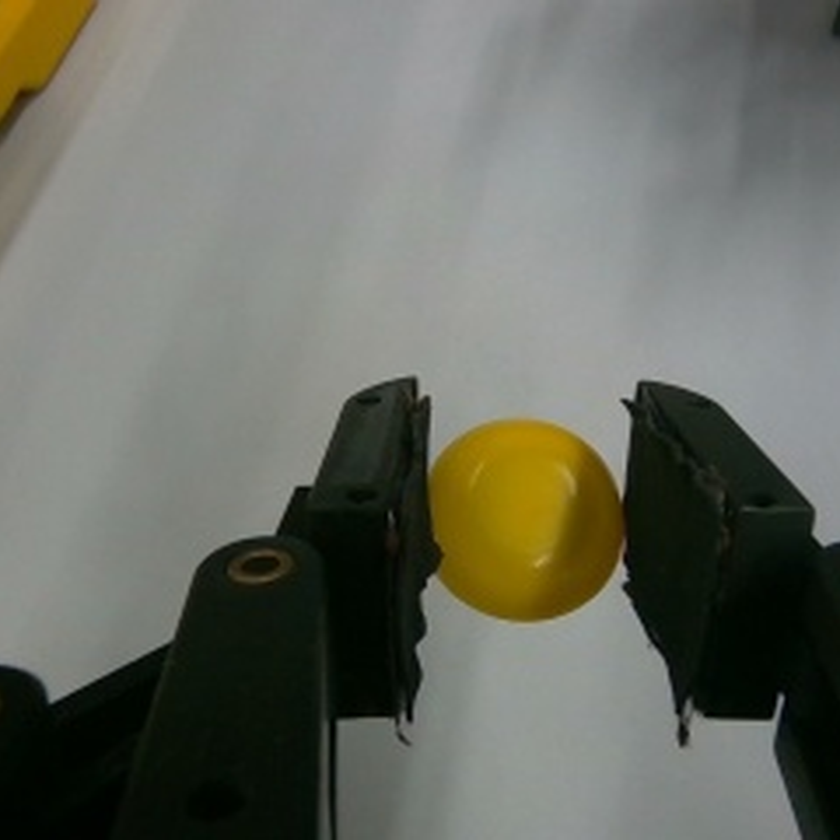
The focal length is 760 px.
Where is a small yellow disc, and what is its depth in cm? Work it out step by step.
Pixel: (523, 498)
Edge pixels: (526, 421), (526, 621)
Size in the image = 621 - 421 = 200 px
True size ≈ 2.4 cm
Distance = focal length × true size / size in the image = 760 × 2.4 / 200 = 9.1 cm
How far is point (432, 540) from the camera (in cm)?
9.1
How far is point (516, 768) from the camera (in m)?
0.19
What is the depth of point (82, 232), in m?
0.25
